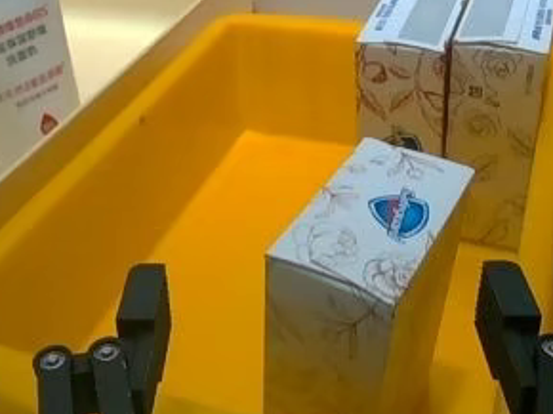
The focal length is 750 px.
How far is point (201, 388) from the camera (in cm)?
28.8
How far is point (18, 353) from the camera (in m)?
0.212
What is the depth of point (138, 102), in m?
0.329
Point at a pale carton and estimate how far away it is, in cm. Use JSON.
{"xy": [410, 27], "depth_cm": 29.6}
